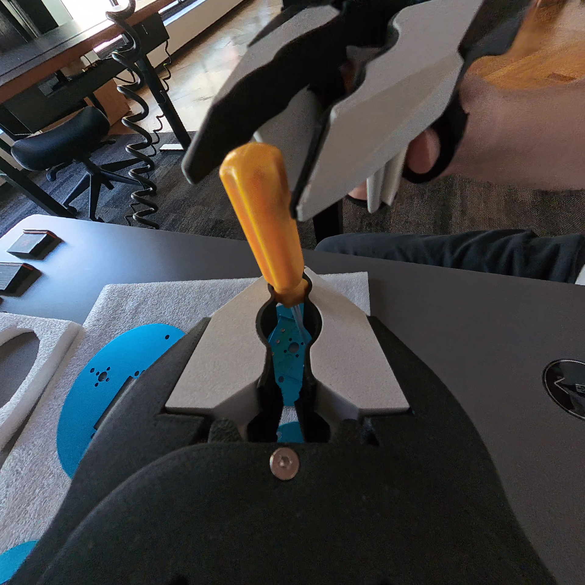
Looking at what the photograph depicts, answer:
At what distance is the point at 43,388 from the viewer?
0.219 metres

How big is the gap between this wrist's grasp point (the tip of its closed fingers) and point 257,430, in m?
0.108

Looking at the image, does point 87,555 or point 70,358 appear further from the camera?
point 70,358

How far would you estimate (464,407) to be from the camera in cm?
15.0

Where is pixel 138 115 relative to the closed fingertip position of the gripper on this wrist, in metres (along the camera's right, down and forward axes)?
(-0.269, -0.296, 0.277)

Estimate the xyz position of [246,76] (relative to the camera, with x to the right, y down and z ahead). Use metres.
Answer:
(-0.016, -0.073, 0.083)

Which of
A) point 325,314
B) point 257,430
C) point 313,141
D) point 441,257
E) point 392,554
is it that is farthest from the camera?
point 441,257

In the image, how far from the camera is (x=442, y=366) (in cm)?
16.4

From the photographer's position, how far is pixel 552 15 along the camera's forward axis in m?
1.907

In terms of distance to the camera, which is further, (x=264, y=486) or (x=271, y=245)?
(x=271, y=245)

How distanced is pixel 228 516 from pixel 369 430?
0.116 ft

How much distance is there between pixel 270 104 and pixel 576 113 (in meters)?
0.199

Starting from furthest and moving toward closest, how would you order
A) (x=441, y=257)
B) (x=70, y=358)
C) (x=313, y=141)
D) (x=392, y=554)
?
1. (x=441, y=257)
2. (x=70, y=358)
3. (x=313, y=141)
4. (x=392, y=554)

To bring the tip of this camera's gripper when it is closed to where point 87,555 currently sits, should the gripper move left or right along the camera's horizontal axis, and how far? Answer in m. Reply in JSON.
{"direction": "left", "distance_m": 0.033}

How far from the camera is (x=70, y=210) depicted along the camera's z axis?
174.3cm

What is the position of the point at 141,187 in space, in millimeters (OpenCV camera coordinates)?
(-1101, -768, 1790)

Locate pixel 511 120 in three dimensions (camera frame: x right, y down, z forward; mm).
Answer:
(135, -106, 151)

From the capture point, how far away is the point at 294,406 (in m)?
0.166

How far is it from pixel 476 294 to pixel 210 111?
0.205 meters

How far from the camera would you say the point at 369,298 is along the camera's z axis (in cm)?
20.0

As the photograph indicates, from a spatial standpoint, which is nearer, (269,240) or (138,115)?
(269,240)

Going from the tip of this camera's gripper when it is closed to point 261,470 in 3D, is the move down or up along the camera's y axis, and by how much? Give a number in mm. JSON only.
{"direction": "down", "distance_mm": 50}

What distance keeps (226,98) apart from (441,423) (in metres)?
0.113

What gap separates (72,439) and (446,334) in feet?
0.941

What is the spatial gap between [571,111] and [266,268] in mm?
219

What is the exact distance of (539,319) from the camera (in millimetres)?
167

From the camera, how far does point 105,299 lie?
25.9 centimetres
